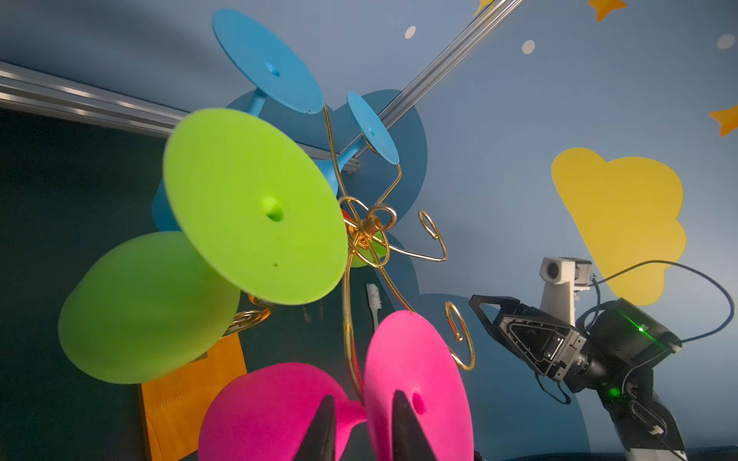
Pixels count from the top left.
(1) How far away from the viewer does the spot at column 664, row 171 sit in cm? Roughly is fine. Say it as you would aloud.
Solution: fifty-two centimetres
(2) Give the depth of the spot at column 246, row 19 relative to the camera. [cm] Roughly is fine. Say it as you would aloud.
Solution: seventeen centimetres
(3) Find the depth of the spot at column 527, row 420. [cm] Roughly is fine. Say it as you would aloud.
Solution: seventy-one centimetres
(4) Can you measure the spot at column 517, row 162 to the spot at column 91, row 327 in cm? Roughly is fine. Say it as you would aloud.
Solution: seventy-six centimetres
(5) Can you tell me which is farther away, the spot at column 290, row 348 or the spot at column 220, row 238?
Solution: the spot at column 290, row 348
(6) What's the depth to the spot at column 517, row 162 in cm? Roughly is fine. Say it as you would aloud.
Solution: sixty-three centimetres
